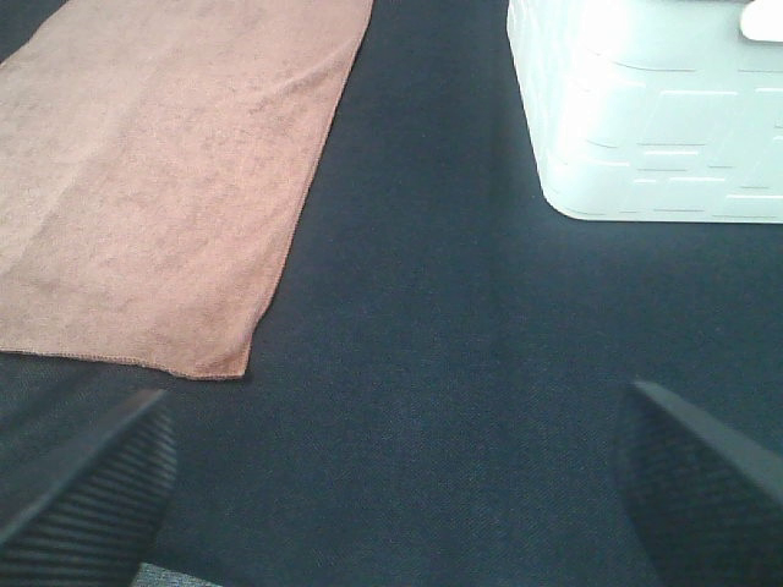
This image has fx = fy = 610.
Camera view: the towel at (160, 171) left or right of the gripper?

Hmm, left.

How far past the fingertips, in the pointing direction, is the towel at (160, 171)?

The towel at (160, 171) is 15.9 inches ahead.

